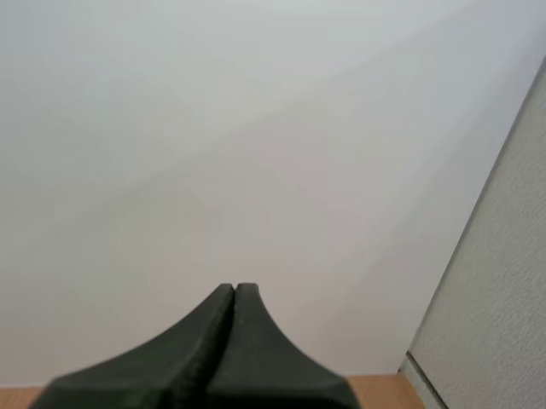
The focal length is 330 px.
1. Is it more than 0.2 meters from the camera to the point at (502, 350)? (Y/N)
Y
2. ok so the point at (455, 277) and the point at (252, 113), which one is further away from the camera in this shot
The point at (455, 277)
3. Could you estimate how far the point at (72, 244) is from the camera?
0.365 meters
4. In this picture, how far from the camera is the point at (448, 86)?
0.376 meters
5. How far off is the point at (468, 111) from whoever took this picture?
0.394 meters
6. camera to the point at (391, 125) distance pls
0.380 meters
